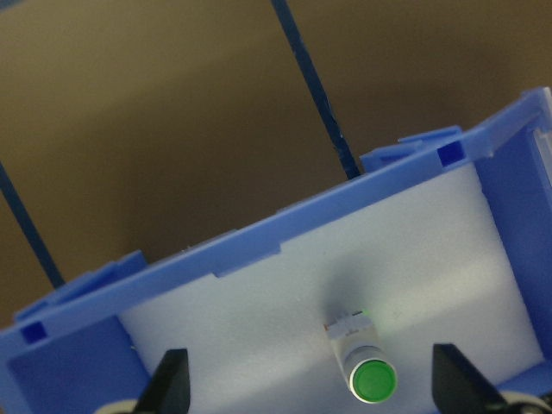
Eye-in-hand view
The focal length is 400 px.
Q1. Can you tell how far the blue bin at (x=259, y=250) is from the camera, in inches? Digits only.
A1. 7

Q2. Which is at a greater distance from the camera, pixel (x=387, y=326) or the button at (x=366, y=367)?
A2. pixel (x=387, y=326)

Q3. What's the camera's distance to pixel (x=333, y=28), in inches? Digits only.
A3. 11

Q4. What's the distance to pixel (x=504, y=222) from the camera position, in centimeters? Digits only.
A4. 29

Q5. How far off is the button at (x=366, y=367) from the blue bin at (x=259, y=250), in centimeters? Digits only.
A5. 14

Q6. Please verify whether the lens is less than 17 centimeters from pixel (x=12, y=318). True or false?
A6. False.

